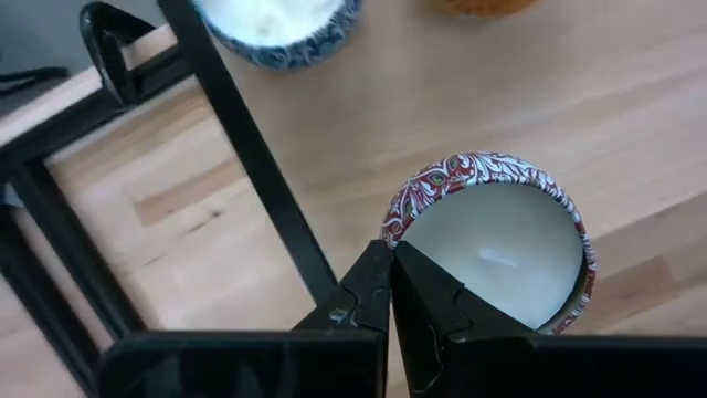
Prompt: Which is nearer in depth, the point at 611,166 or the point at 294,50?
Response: The point at 294,50.

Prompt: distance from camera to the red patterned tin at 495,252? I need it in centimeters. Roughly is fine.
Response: That's 11 cm.

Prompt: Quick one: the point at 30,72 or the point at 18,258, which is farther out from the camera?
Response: That would be the point at 30,72.

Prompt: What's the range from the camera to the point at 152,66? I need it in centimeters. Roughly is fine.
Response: Roughly 28 cm.

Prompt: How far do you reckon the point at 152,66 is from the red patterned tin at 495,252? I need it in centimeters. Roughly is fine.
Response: About 29 cm.

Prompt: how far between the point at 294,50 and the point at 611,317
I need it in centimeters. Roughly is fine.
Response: ~36 cm

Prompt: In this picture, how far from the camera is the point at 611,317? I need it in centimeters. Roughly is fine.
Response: The point at 611,317 sits about 32 cm away.

